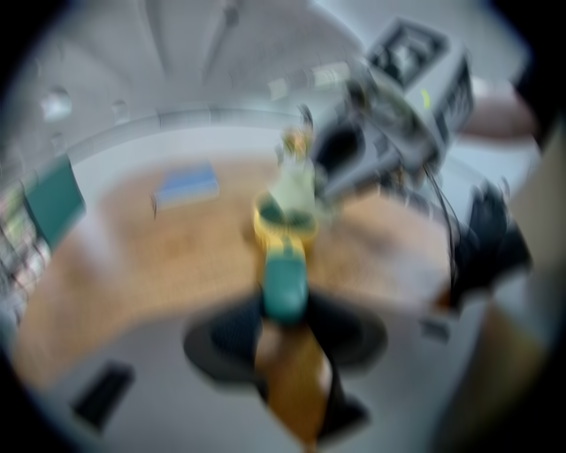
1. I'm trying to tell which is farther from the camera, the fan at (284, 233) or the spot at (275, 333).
fan at (284, 233)
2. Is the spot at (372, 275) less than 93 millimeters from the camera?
No
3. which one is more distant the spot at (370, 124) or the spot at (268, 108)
spot at (268, 108)
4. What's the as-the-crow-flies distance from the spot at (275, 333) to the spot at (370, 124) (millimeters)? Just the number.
194
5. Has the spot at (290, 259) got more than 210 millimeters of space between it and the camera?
No
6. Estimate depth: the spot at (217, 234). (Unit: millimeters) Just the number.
170
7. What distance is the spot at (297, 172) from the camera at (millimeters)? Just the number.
132
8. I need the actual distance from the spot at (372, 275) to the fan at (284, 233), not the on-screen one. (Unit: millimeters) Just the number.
121
